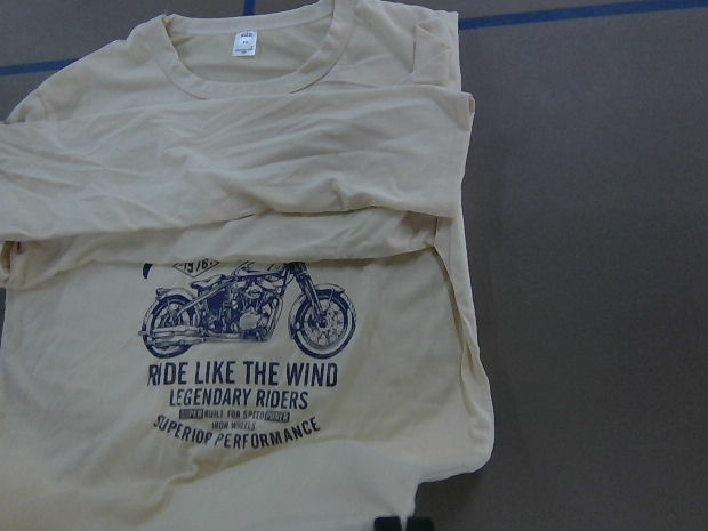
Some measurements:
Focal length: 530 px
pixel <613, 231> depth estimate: 37 centimeters
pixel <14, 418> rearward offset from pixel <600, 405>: 8 centimeters
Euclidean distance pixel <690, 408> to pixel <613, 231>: 12 centimeters
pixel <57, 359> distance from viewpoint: 43 centimeters
